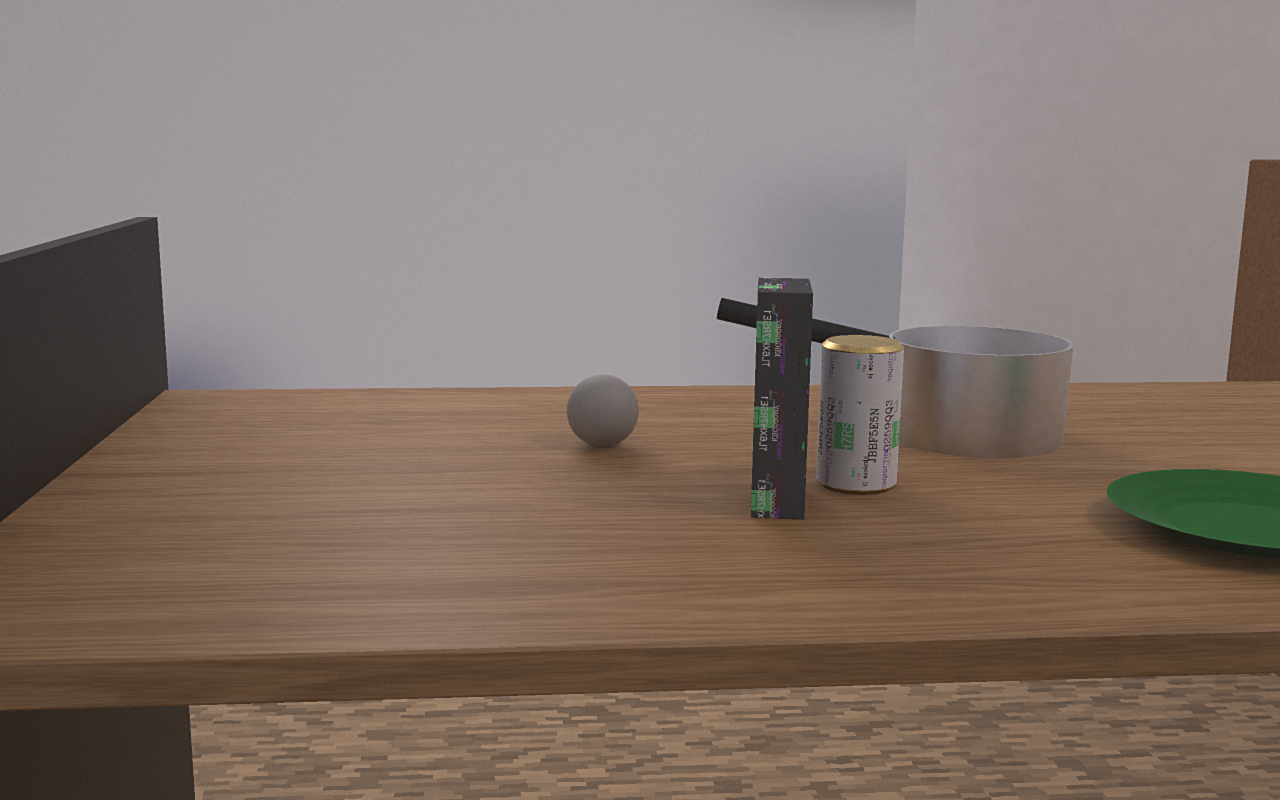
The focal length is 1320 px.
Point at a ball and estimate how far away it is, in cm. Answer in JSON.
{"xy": [602, 410], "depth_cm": 118.5}
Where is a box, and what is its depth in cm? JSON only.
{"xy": [781, 397], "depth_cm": 98.9}
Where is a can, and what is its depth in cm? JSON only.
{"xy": [859, 414], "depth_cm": 105.8}
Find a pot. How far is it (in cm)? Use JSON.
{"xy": [968, 386], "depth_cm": 118.6}
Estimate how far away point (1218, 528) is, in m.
0.985
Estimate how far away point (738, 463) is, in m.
1.168
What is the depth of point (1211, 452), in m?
1.227
